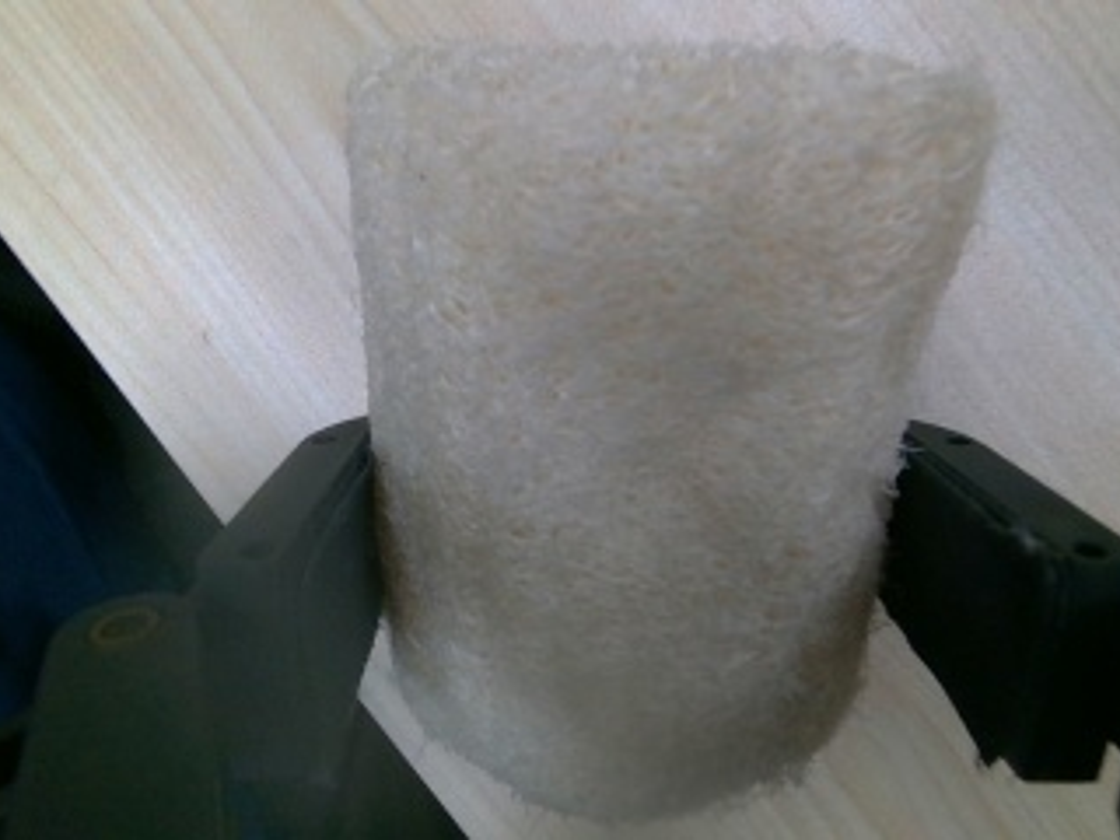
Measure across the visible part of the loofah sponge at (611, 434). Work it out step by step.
Actual size ≈ 5.2 cm
Edges: (372, 434), (897, 434)
Apparent size = 897 - 372 = 525 px
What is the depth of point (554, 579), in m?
0.073
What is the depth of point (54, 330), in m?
0.226
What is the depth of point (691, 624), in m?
0.074
